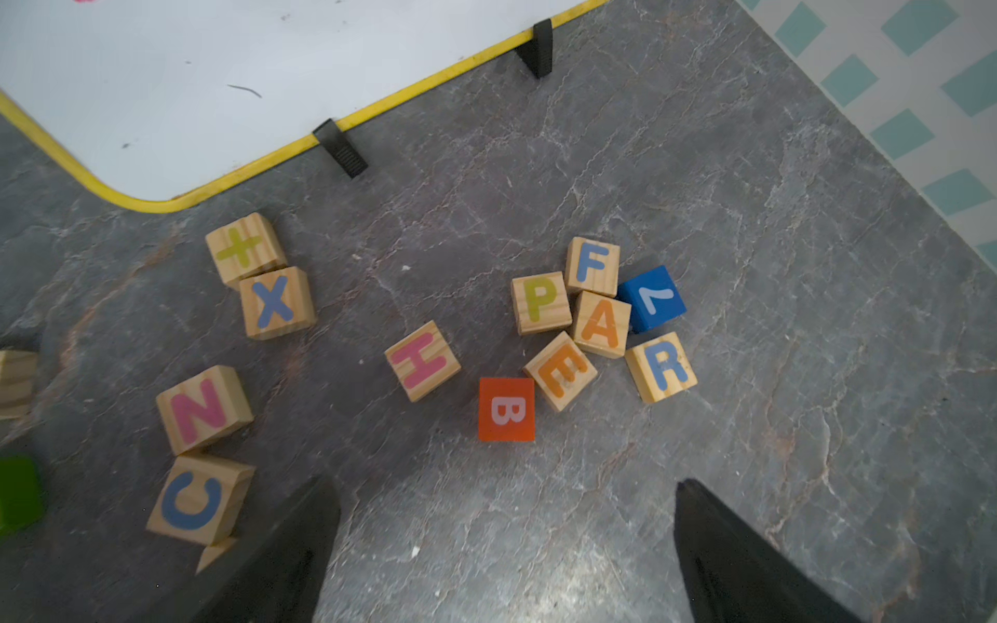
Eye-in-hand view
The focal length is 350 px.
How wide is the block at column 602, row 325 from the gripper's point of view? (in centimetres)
3.1 centimetres

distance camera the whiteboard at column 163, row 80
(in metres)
0.150 metres

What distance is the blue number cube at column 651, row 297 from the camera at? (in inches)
8.1 inches

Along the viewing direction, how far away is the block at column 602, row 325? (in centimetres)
19.9 centimetres

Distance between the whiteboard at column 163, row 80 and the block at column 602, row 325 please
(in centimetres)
23.3 centimetres

